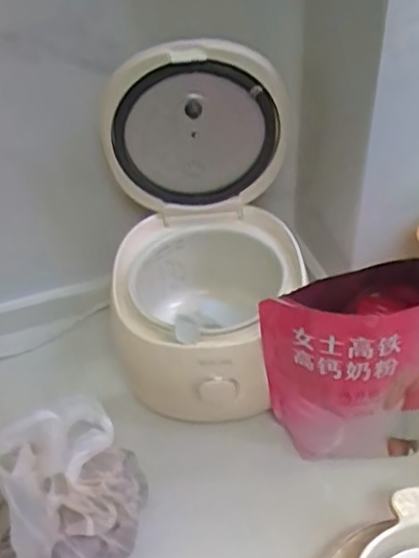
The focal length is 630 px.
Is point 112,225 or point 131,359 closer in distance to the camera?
point 131,359

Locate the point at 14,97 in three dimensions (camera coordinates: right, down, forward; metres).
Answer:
(-0.255, -0.237, 0.832)

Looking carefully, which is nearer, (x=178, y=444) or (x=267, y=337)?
(x=267, y=337)

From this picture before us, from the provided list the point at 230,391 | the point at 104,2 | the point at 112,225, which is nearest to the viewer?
the point at 230,391

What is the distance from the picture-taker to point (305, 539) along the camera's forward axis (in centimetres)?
62.6

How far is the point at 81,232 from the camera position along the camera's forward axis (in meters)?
0.82

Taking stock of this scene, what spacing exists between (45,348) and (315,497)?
42.0cm

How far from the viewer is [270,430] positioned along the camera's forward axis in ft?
2.32

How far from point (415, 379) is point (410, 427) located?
0.08 m

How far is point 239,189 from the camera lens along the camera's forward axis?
75.4 cm

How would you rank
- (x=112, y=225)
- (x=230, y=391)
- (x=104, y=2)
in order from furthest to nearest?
(x=112, y=225) > (x=104, y=2) > (x=230, y=391)

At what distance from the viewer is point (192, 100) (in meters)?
0.67

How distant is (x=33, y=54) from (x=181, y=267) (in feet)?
0.99

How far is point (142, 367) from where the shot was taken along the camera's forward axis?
67.6cm

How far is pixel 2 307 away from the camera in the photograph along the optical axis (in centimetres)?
86.1

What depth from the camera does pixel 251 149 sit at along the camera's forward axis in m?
0.72

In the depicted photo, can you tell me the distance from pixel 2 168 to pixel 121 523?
0.41 meters

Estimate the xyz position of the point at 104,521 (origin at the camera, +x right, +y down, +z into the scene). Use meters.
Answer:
(-0.100, 0.230, 0.580)

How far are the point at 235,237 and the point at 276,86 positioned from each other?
0.594 ft

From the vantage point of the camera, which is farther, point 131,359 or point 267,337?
point 131,359

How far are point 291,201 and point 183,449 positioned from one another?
413mm

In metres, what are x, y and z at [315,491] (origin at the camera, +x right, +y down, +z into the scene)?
(0.113, 0.228, 0.661)

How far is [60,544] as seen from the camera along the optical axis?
552 millimetres
